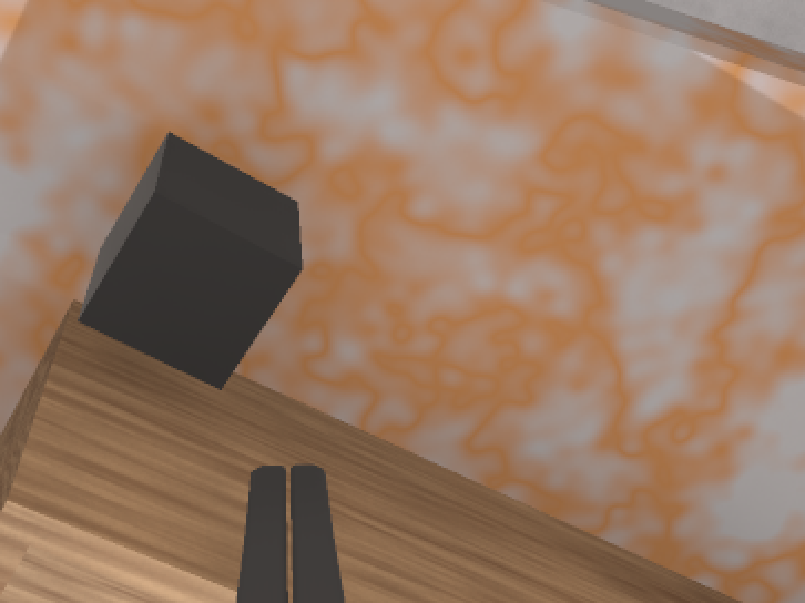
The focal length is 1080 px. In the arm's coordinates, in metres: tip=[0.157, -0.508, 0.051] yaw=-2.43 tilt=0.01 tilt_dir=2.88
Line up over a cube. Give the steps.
Cube: at (194, 262)
Going straight down, the gripper lands at: (283, 328)
Gap right in the picture: about -0.014 m
Gap up in the picture: about 0.028 m
Picture right, in the arm's axes = (cos(yaw), sin(yaw)) = (cos(-2.43), sin(-2.43)) = (-0.757, -0.653)
Picture up, in the arm's axes = (-sin(yaw), cos(yaw)) = (0.653, -0.757)
Move = gap right * picture right + gap up * picture up = -0.014 * (-0.757, -0.653) + 0.028 * (0.653, -0.757) = (0.029, -0.012) m
Goal = tip + move = (0.157, -0.508) + (0.029, -0.012) = (0.186, -0.520) m
Distance to move = sqrt(0.029^2 + (-0.012)^2) = 0.031 m
Lined up before moving (within 0.02 m)? 0.031 >= 0.02, so no
